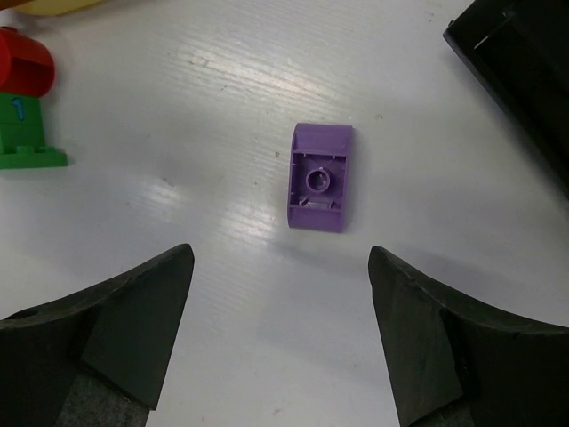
What's the distance to the lone purple brick near (318, 176) from the camera position?
A) 8 in
B) 3 in
C) 4 in
Answer:
A)
What's the distance to the black tray near (524, 71) from the camera position?
A) 12 in
B) 6 in
Answer:
B)
What's the distance to the spot at pixel (111, 298) from the camera position? A rough figure will do.
Answer:
3 in
